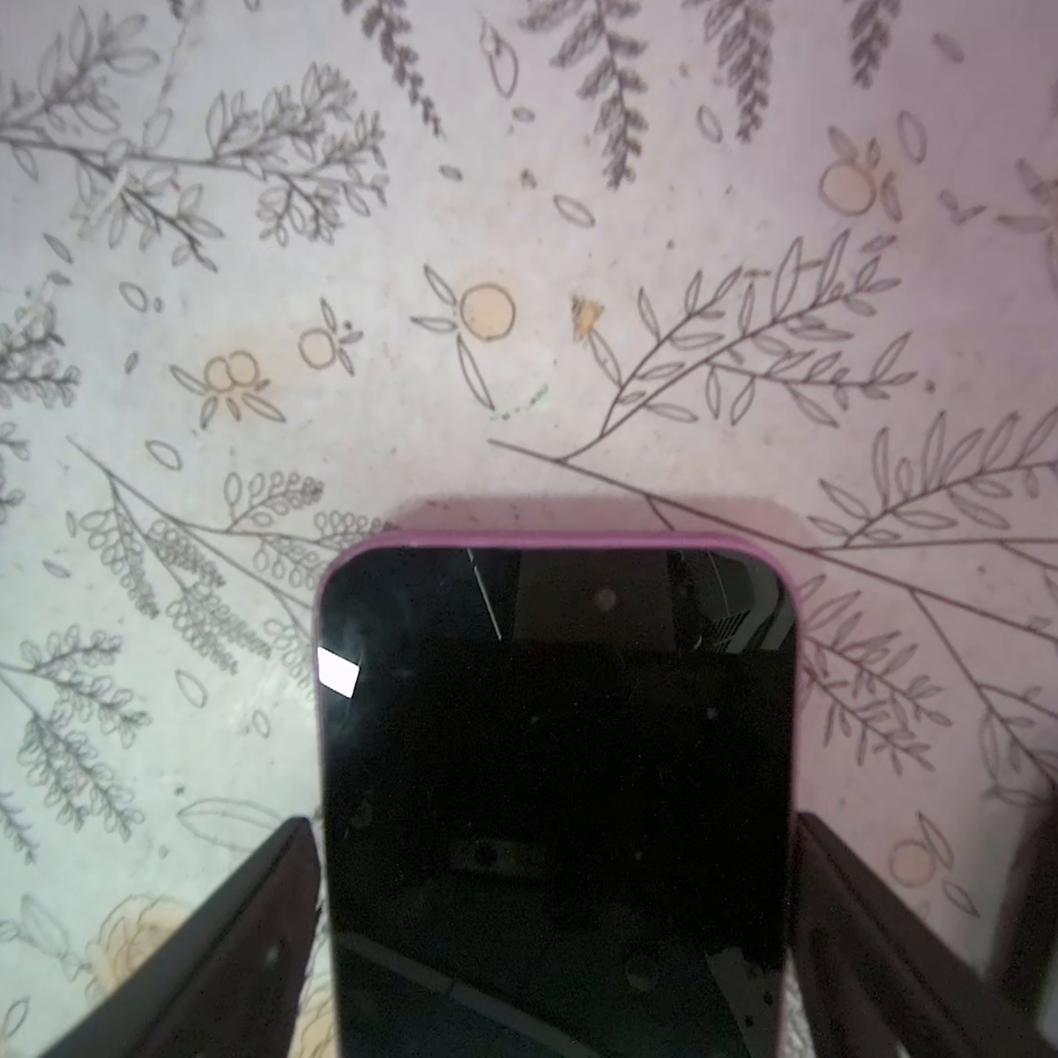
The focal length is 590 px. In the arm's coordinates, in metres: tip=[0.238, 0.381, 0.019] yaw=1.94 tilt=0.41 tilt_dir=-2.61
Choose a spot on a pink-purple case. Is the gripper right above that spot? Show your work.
Pink-purple case: at (556, 715)
Spot straight below the gripper: (542, 853)
Offset right in the picture ~ 0.002 m
Offset up in the picture ~ 0.023 m
Picture right, in the arm's axes = (cos(yaw), sin(yaw)) = (cos(1.94), sin(1.94)) = (-0.361, 0.933)
Picture up, in the arm's axes = (-sin(yaw), cos(yaw)) = (-0.933, -0.361)
Move = offset right * picture right + offset up * picture up = 0.002 * (-0.361, 0.933) + 0.023 * (-0.933, -0.361) = (-0.022, -0.006) m
Target = tip + move = (0.238, 0.381) + (-0.022, -0.006) = (0.216, 0.375) m
Distance to move = sqrt((-0.022)**2 + (-0.006)**2) = 0.023 m
Lined up (within 0.02 m)? 0.023 >= 0.02, so no
